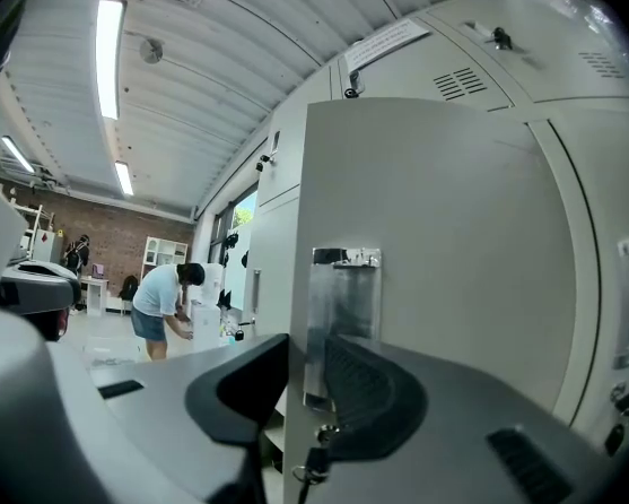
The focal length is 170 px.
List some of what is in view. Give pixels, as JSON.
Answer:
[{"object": "key", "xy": [311, 466]}]

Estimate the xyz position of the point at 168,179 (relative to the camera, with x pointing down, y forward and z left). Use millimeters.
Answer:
(-1356, 2403, 2688)

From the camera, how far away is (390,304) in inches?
4.11

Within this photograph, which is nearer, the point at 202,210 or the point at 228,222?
the point at 228,222

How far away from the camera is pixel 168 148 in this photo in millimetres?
1731

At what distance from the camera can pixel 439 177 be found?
0.351 feet

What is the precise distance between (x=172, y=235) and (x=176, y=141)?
2609 millimetres

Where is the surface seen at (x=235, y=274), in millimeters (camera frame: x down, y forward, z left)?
(329, 2365, 1169)

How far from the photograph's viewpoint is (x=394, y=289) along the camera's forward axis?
0.10m

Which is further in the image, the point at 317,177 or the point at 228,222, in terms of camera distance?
the point at 228,222

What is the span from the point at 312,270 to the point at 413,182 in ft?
0.32

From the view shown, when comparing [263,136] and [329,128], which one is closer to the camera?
[329,128]

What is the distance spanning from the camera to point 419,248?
0.345 ft

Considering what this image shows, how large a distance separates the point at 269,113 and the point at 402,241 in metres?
2.10

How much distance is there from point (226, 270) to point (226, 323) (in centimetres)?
88.2

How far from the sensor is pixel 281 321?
12.21 inches

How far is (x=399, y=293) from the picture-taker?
4.09 inches

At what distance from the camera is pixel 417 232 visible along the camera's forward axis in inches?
4.19
